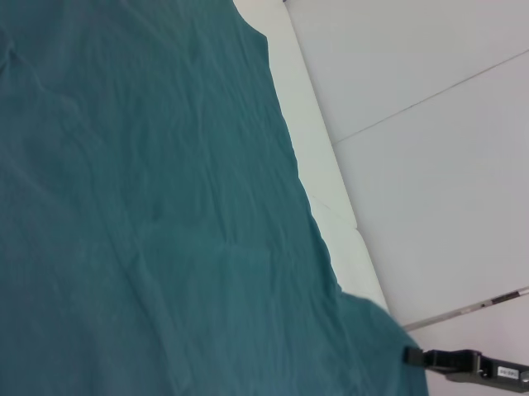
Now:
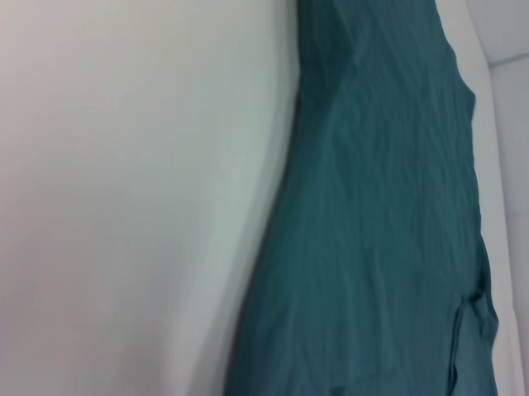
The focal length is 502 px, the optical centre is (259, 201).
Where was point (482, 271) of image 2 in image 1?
[308, 214]
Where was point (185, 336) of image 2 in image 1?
out of view
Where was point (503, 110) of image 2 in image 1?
[307, 41]
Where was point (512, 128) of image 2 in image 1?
[318, 57]
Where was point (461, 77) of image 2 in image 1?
[245, 20]
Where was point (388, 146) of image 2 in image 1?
[145, 127]
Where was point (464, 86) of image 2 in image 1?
[251, 29]
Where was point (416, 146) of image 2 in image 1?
[192, 114]
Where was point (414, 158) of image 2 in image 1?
[192, 128]
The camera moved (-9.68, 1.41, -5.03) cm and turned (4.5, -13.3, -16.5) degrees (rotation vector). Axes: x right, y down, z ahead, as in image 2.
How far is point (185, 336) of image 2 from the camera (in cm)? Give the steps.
Same point in image 1: out of view, so can't triangulate
Estimated depth ≈ 19.8 cm
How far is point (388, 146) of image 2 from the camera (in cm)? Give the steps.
Same point in image 1: (145, 127)
Lens distortion: small
With the camera's turn undone = (145, 127) rotated by (-4.5, 13.3, 16.5) degrees = (282, 156)
Disparity in x = 282 - 388 = -106 px
Pixels from centre = 282 - 259 = 23 px
Depth = (focal length × move right - pixels from centre × move ahead) / disparity = (502 × (-9.68) - 23 × (-5.03)) / (-106) = (-4859.36 - (-115.69)) / (-106) = -4743.67 / (-106) = 44.8 cm
